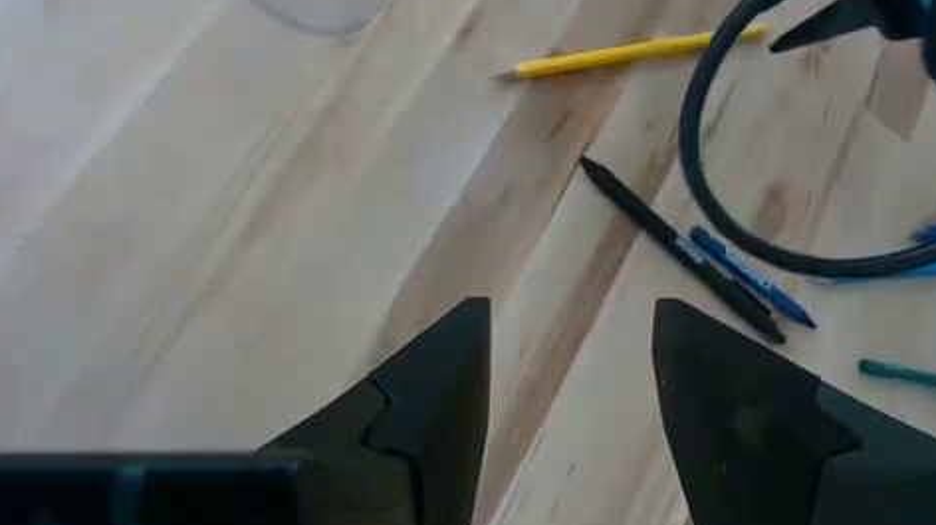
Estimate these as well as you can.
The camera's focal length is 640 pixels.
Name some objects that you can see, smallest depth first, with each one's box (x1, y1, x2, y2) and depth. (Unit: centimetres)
1. black pen: [581, 157, 785, 345]; 32.7 cm
2. blue pen: [688, 226, 817, 329]; 33.4 cm
3. yellow pencil: [502, 24, 769, 79]; 35.4 cm

